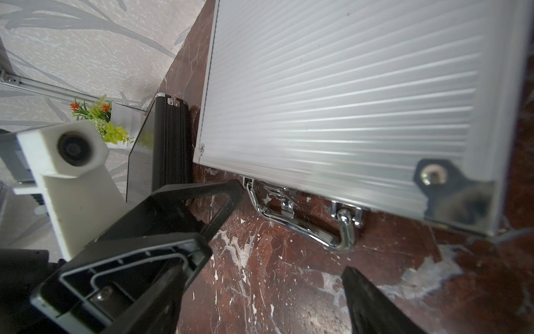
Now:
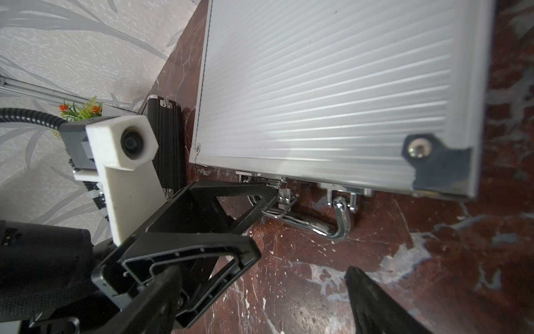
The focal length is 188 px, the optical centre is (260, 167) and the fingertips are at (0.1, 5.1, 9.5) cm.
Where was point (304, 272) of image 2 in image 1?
[315, 281]
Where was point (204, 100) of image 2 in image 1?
[209, 99]
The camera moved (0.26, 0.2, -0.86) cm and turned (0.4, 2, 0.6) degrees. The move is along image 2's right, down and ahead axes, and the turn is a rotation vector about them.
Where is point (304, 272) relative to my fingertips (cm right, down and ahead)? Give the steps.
Match in image 1: (315, 281)
Lens distortion: small
Without the rotation = (315, 281) rotated by (-0.4, -2, -0.6) degrees = (309, 281)
Disparity in y = 281 - 272 = 9 px, too small to triangulate
Depth by eye ≈ 16.3 cm
Right of the camera ≈ 3.8 cm
Down from the camera ≈ 8.5 cm
Offset = (right, down, depth) - fingertips = (3.8, 8.5, 16.3) - (0.1, 5.1, 9.5) = (3.7, 3.4, 6.8) cm
Is that point where the fingertips would close? no
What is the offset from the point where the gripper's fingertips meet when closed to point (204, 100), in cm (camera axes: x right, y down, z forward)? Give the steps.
Match in image 1: (209, 99)
Lens distortion: small
Without the rotation = (209, 99) rotated by (-0.4, -2, -0.6) degrees = (201, 100)
Disparity in x = 201 - 204 = -3 px, too small to triangulate
Depth by eye ≈ 21.7 cm
Right of the camera ≈ -6.6 cm
Down from the camera ≈ -7.3 cm
Offset = (right, down, depth) - fingertips = (-6.6, -7.3, 21.7) - (0.1, 5.1, 9.5) = (-6.7, -12.4, 12.2) cm
Is that point where the fingertips would close? no
